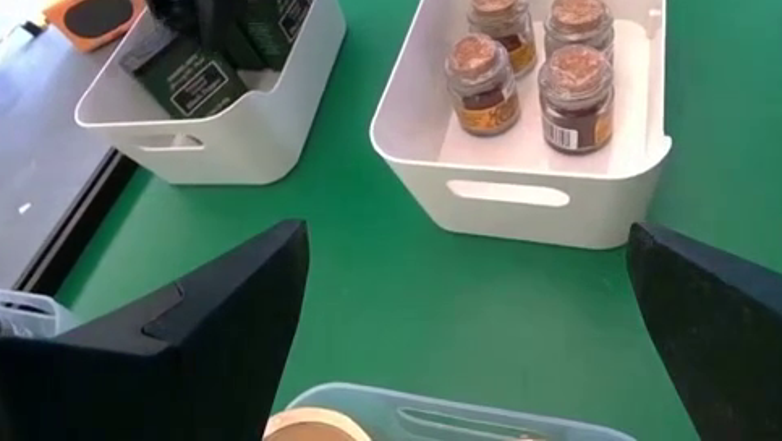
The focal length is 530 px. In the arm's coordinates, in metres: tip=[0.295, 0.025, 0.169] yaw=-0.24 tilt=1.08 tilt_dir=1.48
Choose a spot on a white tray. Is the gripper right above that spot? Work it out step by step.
White tray: pixel (535, 182)
Going straight down, the gripper lands at: (535, 437)
Error right in the image ≈ 0.021 m
Error up in the image ≈ 0.084 m
Image right, in the arm's axes = (cos(yaw), sin(yaw)) = (cos(-0.24), sin(-0.24)) = (0.971, -0.238)
Image up, in the arm's axes = (-sin(yaw), cos(yaw)) = (0.238, 0.971)
Move = error right · image right + error up · image up = 0.021 · (0.971, -0.238) + 0.084 · (0.238, 0.971) = (0.040, 0.077) m
Target = tip + move = (0.295, 0.025) + (0.040, 0.077) = (0.335, 0.102) m
Length of the move = √(0.040² + 0.077²) = 0.087 m
Lined up (within 0.02 m)? 0.087 ≥ 0.02, so no
